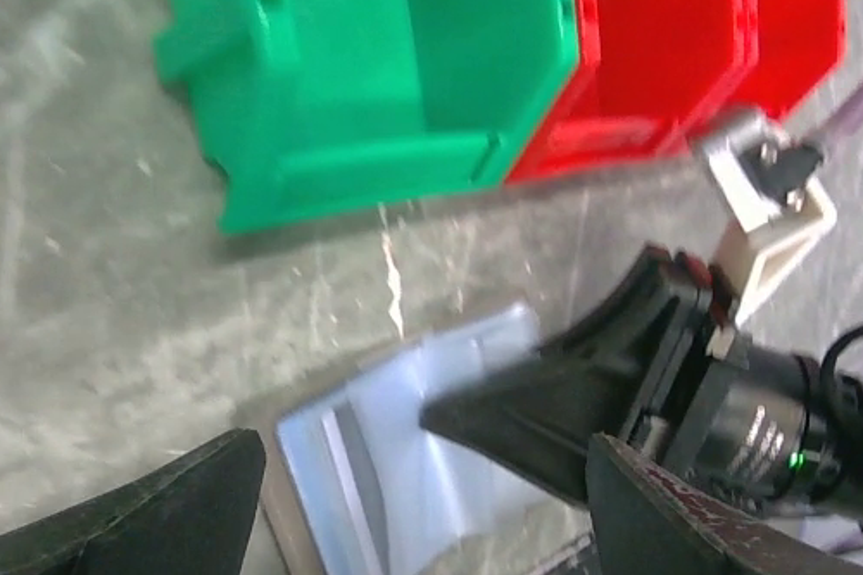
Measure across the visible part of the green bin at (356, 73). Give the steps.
True size ≈ 12.5 cm
Opposite edges: (188, 88), (560, 88)
Size in pixels = 560 - 188 = 372 px
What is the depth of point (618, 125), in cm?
30.4
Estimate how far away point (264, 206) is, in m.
0.210
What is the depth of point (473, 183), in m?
0.269
